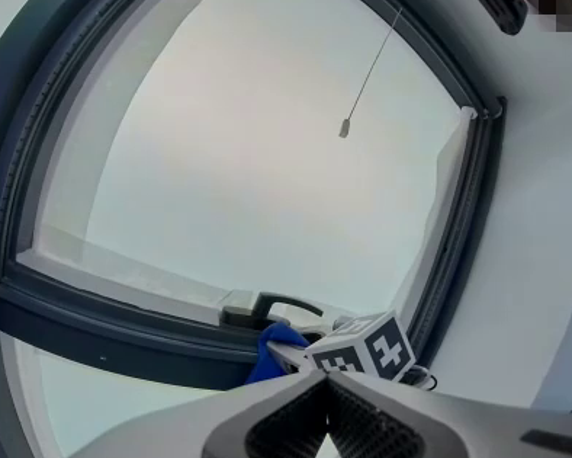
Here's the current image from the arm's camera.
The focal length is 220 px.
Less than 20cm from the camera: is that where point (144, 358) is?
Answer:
Nope.
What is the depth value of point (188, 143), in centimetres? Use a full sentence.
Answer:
The range from the camera to point (188, 143) is 31.9cm.
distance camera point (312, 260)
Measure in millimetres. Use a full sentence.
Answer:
Point (312, 260) lies at roughly 396mm from the camera.
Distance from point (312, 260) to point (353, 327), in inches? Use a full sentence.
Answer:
Going straight from point (353, 327) to point (312, 260) covers 8.0in.
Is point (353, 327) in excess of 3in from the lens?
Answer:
Yep.
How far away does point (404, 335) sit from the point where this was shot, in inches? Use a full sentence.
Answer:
The camera is separated from point (404, 335) by 7.2in.
